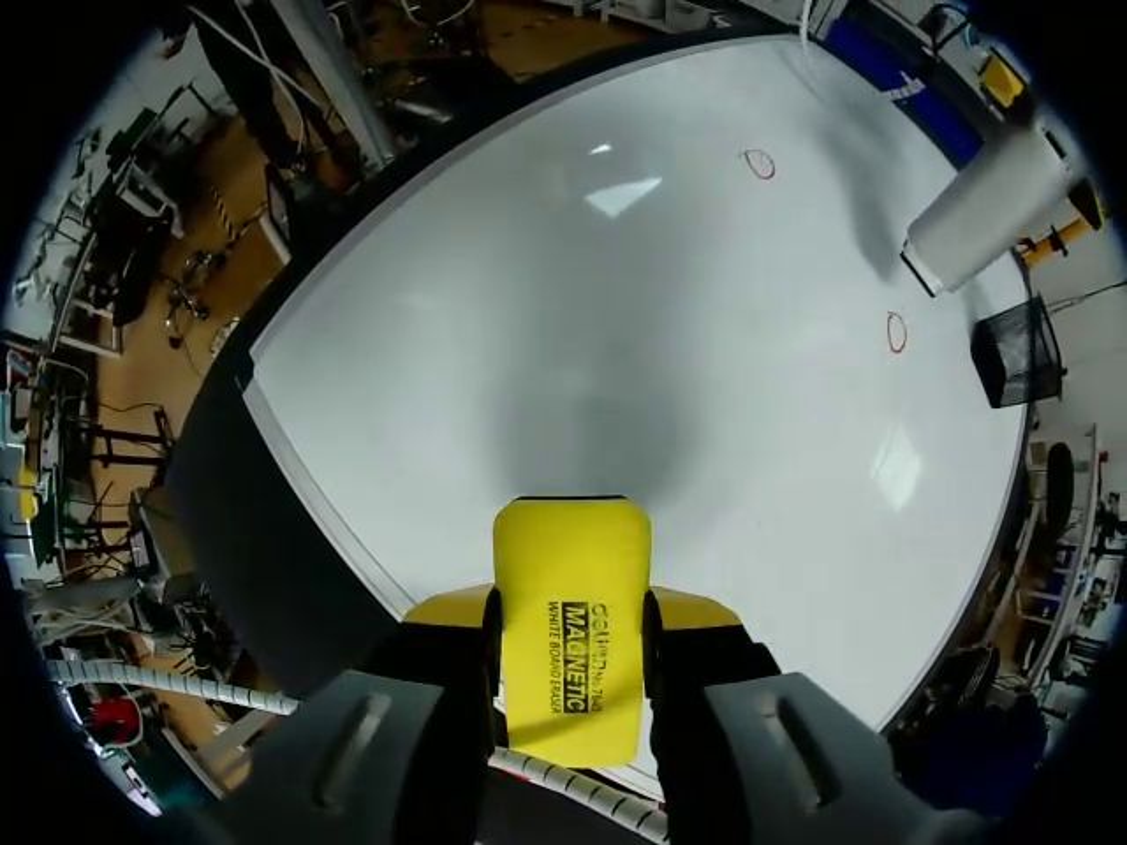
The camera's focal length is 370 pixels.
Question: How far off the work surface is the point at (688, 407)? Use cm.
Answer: 0.0 centimetres

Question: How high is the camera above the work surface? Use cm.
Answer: 18.1 centimetres

